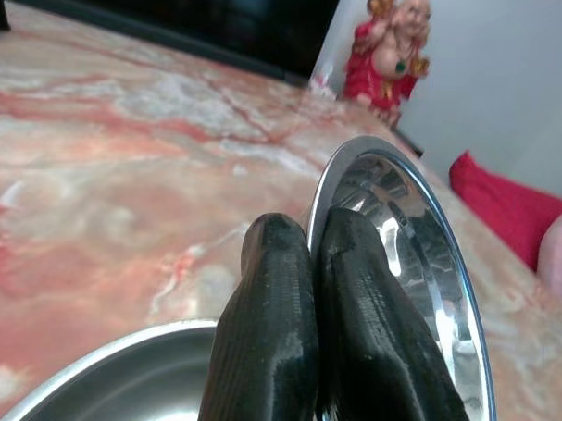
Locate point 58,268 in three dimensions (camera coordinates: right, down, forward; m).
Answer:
(-0.133, 0.035, 0.222)

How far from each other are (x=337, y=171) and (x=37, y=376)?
167mm

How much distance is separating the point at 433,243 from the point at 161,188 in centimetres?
22.7

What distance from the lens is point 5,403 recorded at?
0.158 metres

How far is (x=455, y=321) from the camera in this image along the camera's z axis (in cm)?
19.5

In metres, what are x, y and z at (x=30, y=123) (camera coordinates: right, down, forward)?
(-0.230, -0.080, 0.340)

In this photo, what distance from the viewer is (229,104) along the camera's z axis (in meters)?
0.560

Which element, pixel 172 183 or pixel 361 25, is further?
pixel 361 25

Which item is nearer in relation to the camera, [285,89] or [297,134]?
[297,134]

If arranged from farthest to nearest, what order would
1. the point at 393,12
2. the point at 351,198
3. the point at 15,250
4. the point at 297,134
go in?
the point at 393,12, the point at 297,134, the point at 15,250, the point at 351,198

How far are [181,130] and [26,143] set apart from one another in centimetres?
15.9

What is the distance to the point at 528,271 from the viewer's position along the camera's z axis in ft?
1.486

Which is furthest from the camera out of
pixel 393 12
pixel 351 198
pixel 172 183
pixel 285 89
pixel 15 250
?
pixel 393 12

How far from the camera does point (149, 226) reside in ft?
0.915

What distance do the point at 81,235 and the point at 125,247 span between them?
3.0 cm

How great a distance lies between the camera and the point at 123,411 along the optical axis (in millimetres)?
152

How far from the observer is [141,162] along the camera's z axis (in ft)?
1.143

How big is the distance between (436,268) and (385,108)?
1.300 m

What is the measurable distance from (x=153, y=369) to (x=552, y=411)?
282mm

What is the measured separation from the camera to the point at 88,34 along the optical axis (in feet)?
2.033

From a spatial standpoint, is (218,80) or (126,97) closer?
(126,97)

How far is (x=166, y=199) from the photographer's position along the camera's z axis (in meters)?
0.314

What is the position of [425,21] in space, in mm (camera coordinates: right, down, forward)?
(508, -665, 1309)
